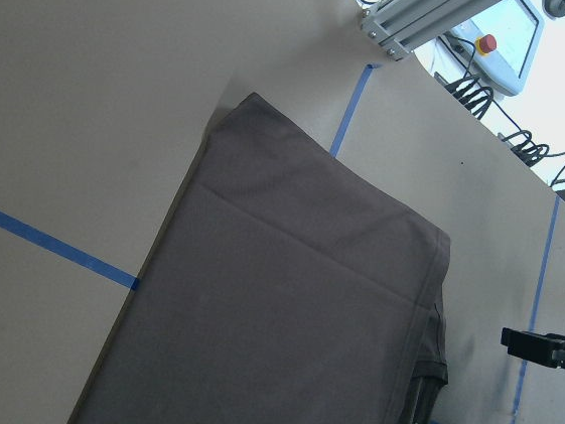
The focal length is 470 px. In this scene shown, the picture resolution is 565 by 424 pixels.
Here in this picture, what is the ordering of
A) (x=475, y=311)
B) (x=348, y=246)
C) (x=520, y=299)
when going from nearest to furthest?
(x=348, y=246) → (x=475, y=311) → (x=520, y=299)

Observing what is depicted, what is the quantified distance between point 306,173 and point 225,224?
4.32 inches

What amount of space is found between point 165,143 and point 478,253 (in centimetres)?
43.6

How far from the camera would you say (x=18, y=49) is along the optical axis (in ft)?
1.19

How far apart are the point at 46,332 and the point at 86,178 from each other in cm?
12.2

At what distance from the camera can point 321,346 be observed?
1.550 feet

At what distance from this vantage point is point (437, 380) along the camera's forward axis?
1.779 feet

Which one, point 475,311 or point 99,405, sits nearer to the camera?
point 99,405

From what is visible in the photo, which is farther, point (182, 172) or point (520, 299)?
point (520, 299)

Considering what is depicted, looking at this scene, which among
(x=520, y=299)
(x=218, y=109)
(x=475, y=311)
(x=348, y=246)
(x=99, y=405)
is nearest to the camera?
(x=99, y=405)

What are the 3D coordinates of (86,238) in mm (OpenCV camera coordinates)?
(-155, 21, 370)

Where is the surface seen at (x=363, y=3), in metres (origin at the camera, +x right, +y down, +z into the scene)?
(0.123, -0.319, 0.721)

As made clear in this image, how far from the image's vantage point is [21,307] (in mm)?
341

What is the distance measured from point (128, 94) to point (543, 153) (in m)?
0.73

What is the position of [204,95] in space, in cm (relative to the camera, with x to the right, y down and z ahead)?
(-7.3, -11.0, 44.2)

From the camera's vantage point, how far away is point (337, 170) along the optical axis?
1.690 ft

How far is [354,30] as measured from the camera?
1.818ft

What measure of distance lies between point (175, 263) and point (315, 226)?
0.509ft

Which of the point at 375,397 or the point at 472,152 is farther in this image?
the point at 472,152

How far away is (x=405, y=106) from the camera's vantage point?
58.6cm

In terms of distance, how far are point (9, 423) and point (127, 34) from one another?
32.1 cm

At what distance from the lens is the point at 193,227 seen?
1.373 feet

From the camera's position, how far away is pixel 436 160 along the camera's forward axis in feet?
1.98
